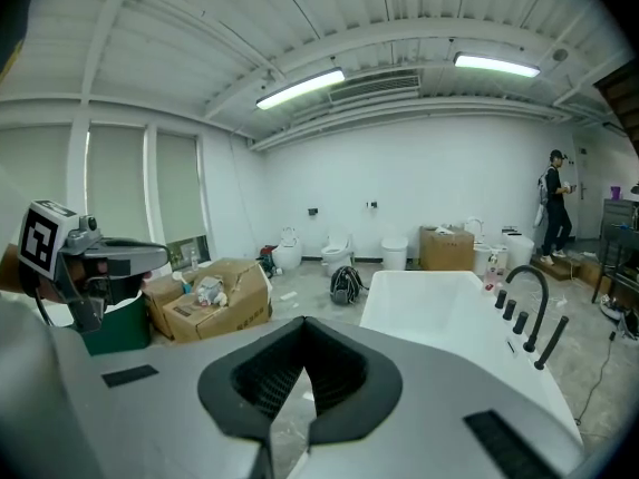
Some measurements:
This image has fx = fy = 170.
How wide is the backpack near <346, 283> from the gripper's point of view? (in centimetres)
41 cm.
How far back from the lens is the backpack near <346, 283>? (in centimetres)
182 cm.
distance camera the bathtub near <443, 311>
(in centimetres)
100 cm.
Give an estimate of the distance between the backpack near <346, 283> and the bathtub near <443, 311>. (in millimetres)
1007 mm.
